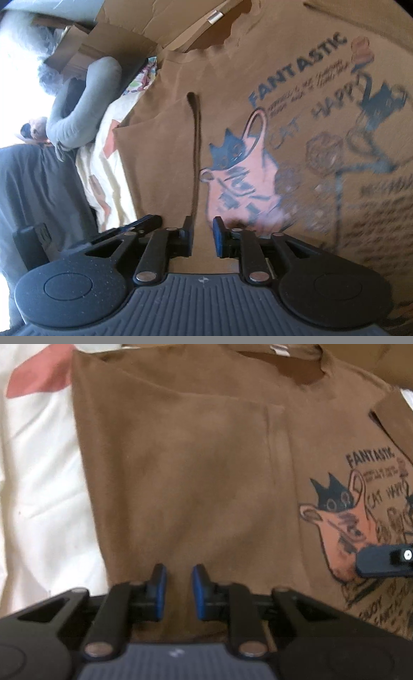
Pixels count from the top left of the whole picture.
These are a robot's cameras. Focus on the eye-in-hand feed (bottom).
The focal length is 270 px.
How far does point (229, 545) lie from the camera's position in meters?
0.168

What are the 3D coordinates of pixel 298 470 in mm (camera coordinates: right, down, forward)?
(79, -35, 213)

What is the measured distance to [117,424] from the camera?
175mm

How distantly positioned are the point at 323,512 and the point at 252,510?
0.065 m

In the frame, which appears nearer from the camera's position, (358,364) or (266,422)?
(266,422)

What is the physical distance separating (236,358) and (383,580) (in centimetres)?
27.1

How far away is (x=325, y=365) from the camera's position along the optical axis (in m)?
0.320

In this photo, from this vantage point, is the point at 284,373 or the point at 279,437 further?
the point at 284,373

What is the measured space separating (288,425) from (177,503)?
0.144 metres

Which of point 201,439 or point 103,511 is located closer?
point 103,511

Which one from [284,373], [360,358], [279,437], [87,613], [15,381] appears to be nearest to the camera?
[87,613]

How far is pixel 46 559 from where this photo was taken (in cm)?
13.7

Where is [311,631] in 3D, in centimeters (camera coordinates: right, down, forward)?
(3.1, 3.4, 6.6)

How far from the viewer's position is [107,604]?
3.22 inches

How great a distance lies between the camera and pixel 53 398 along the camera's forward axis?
16.3 centimetres

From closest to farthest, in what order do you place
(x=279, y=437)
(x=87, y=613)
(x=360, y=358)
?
(x=87, y=613), (x=279, y=437), (x=360, y=358)

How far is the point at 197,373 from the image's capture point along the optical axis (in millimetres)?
242

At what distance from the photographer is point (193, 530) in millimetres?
164

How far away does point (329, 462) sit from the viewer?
228 mm

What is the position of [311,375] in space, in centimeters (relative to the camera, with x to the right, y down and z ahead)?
(14.6, -18.0, 29.9)

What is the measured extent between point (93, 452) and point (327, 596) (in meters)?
0.189

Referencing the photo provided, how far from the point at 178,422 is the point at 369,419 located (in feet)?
0.873

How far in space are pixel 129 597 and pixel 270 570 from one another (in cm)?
10.6
